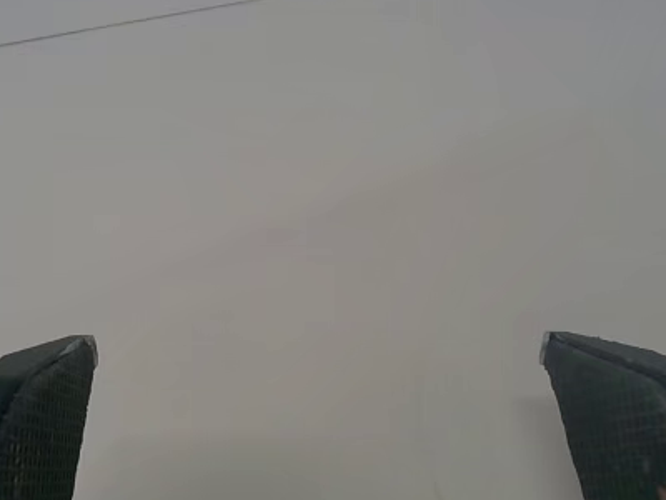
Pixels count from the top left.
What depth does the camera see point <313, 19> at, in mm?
292 millimeters.

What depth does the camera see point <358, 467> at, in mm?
116 millimeters.

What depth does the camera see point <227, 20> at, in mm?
309 millimeters.

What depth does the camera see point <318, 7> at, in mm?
300 millimeters.

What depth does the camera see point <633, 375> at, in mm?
80 millimeters.

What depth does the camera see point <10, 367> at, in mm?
76 millimeters.

